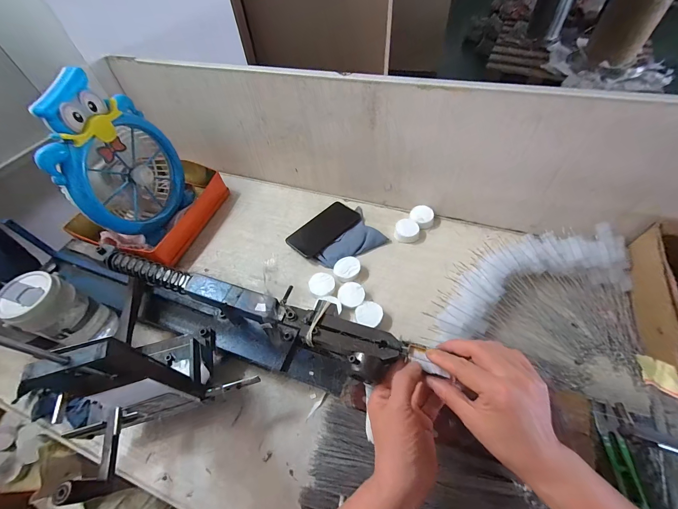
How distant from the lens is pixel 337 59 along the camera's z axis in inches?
52.63

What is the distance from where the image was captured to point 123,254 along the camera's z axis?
0.439 m

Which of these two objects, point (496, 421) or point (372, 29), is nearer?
point (496, 421)

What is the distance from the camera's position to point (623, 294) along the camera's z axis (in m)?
0.491

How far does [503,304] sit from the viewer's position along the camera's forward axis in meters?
0.481

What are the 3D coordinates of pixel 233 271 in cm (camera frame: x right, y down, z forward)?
(-21.5, 3.5, 59.6)

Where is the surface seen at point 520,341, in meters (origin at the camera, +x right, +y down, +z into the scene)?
(0.289, 0.138, 0.466)

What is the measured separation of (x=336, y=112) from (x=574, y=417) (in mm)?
590

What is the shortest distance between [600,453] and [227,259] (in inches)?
25.57

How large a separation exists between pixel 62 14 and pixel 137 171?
1.094 ft

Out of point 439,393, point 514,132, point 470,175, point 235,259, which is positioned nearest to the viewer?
point 439,393

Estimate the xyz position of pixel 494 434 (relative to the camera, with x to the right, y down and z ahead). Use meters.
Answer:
(0.136, 0.157, 0.257)

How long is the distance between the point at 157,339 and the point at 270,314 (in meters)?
0.306

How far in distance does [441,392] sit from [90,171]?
693 mm

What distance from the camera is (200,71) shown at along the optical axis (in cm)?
57.1

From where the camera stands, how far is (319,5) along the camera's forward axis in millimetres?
1241

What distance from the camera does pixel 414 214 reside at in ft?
2.054

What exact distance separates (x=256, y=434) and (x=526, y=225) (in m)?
0.608

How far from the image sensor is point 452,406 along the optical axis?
28.8cm

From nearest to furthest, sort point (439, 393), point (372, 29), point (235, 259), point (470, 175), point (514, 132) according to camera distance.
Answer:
1. point (439, 393)
2. point (514, 132)
3. point (470, 175)
4. point (235, 259)
5. point (372, 29)

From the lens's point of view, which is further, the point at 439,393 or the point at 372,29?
the point at 372,29

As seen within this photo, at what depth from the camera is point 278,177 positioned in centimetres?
71.9

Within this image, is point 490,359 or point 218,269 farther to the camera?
point 218,269
